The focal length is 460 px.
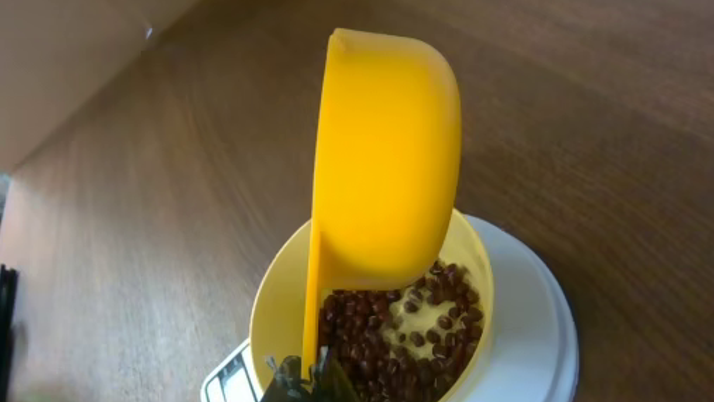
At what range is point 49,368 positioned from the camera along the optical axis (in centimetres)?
42.5

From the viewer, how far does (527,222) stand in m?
0.285

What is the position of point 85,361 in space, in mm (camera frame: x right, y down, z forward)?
(-256, 152, 404)

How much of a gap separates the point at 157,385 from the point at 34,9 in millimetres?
706

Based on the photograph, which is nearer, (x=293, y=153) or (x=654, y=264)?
(x=654, y=264)

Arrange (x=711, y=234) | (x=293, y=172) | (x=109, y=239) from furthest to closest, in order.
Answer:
(x=109, y=239)
(x=293, y=172)
(x=711, y=234)

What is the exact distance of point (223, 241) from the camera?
0.408 metres

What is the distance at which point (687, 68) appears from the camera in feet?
0.972

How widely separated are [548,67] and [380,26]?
0.648ft

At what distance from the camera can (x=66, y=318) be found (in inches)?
18.06

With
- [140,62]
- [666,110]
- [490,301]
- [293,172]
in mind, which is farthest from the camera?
[140,62]

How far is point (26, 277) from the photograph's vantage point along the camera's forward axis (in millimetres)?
556

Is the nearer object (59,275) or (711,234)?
(711,234)

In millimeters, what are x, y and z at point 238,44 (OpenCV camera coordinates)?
(-167, -220, 635)

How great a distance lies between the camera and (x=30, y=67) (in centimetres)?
75.8

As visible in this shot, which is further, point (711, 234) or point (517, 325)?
point (711, 234)

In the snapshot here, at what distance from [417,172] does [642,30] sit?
311mm

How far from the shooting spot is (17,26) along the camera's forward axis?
0.721 m

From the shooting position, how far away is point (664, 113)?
28.6 centimetres

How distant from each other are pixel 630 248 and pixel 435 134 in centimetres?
20.1

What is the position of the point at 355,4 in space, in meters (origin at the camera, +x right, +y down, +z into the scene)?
(-0.003, -0.226, 0.536)

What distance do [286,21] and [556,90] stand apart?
388 mm

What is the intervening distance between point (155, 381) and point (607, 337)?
12.52 inches
